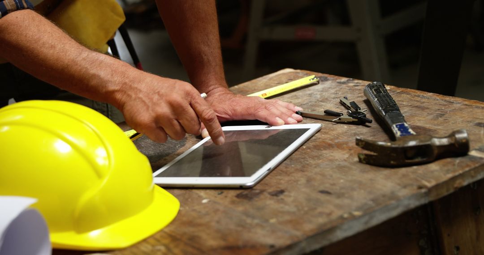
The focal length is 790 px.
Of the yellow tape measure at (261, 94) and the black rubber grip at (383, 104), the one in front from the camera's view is the black rubber grip.
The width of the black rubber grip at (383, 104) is 0.032 m.
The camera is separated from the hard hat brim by 0.992 m.
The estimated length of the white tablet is 0.251 m.
